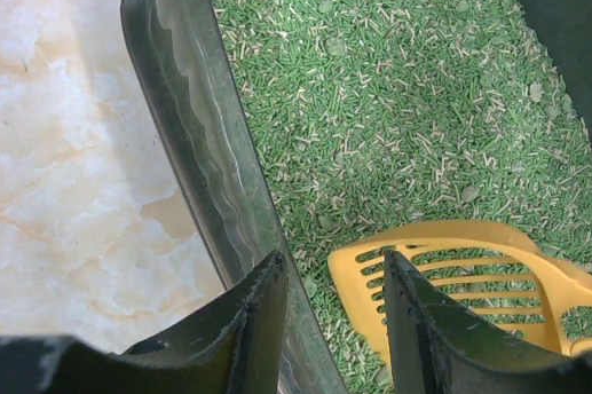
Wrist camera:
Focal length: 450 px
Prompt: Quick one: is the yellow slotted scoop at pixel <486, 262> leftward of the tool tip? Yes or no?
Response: No.

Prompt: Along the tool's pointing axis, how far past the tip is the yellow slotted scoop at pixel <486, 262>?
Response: About 2.8 inches.

